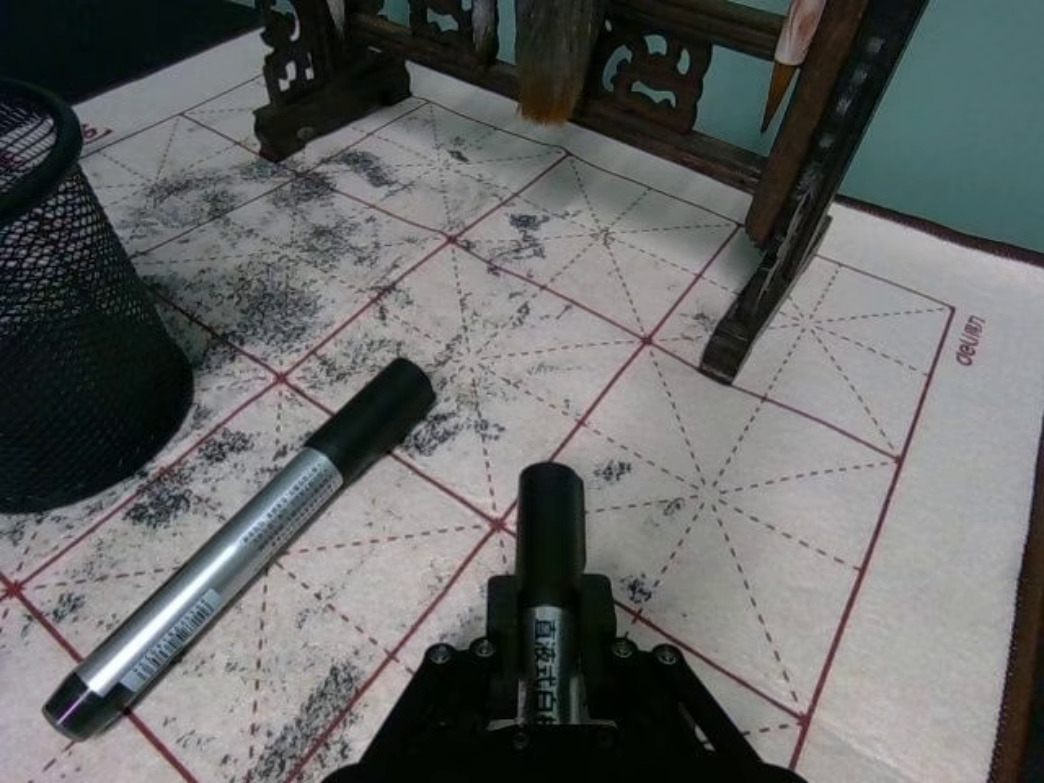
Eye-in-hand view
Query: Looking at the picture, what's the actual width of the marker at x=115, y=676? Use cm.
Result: 1.6cm.
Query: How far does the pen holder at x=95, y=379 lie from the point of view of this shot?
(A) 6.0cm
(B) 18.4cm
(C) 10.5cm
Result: B
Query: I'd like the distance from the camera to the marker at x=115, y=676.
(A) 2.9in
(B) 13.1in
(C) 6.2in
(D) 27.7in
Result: C
